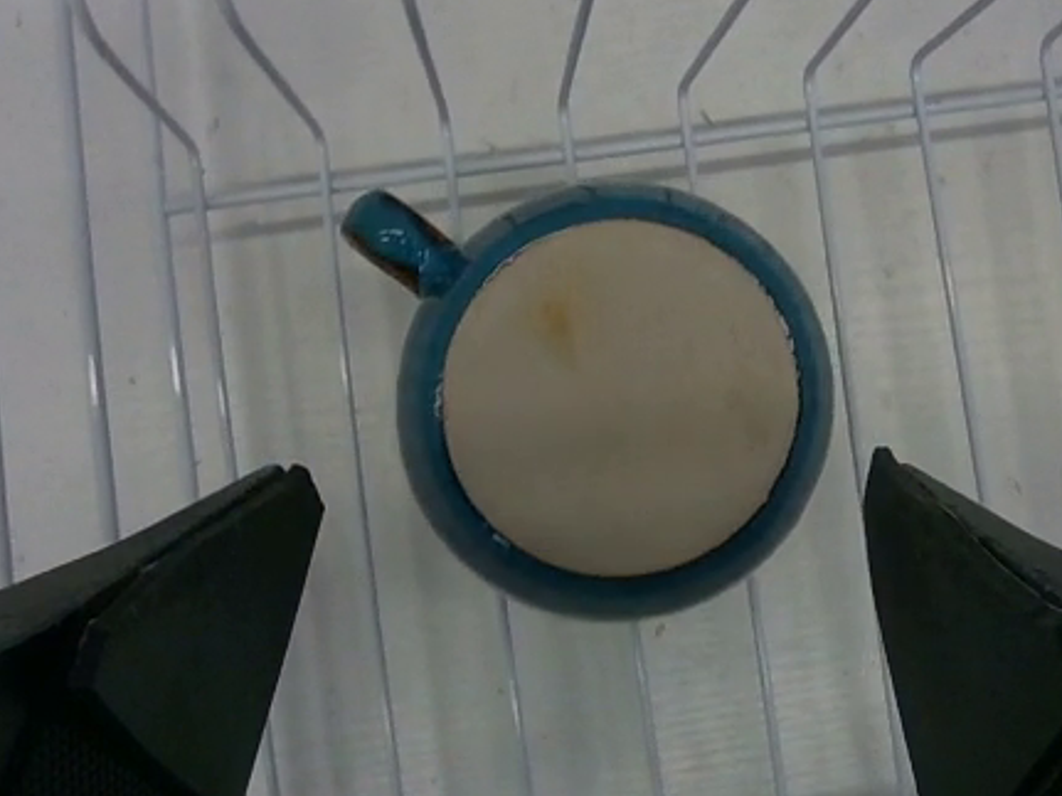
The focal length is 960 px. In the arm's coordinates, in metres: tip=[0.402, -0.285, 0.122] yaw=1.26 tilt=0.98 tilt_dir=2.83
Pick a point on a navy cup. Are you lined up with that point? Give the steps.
Navy cup: pixel (612, 412)
Where the gripper would land if lowered straight down: (582, 538)
Error right in the image ≈ 0.006 m
Error up in the image ≈ 0.021 m
Image right, in the arm's axes = (cos(yaw), sin(yaw)) = (cos(1.26), sin(1.26)) = (0.306, 0.952)
Image up, in the arm's axes = (-sin(yaw), cos(yaw)) = (-0.952, 0.306)
Move = error right × image right + error up × image up = 0.006 × (0.306, 0.952) + 0.021 × (-0.952, 0.306) = (-0.018, 0.012) m
Target = tip + move = (0.402, -0.285) + (-0.018, 0.012) = (0.384, -0.273) m
Length of the move = √((-0.018)² + 0.012²) = 0.022 m
Lined up (within 0.02 m)? 0.022 ≥ 0.02, so no
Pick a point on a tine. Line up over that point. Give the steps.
Tine: pixel (577, 28)
Where the gripper would land if lowered straight down: (582, 538)
Error right in the image ≈ -0.005 m
Error up in the image ≈ 0.134 m
Image right, in the arm's axes = (cos(yaw), sin(yaw)) = (cos(1.26), sin(1.26)) = (0.306, 0.952)
Image up, in the arm's axes = (-sin(yaw), cos(yaw)) = (-0.952, 0.306)
Move = error right × image right + error up × image up = -0.005 × (0.306, 0.952) + 0.134 × (-0.952, 0.306) = (-0.129, 0.036) m
Target = tip + move = (0.402, -0.285) + (-0.129, 0.036) = (0.273, -0.249) m
Length of the move = √((-0.129)² + 0.036²) = 0.134 m
Lined up already (within 0.02 m)? 0.134 ≥ 0.02, so no
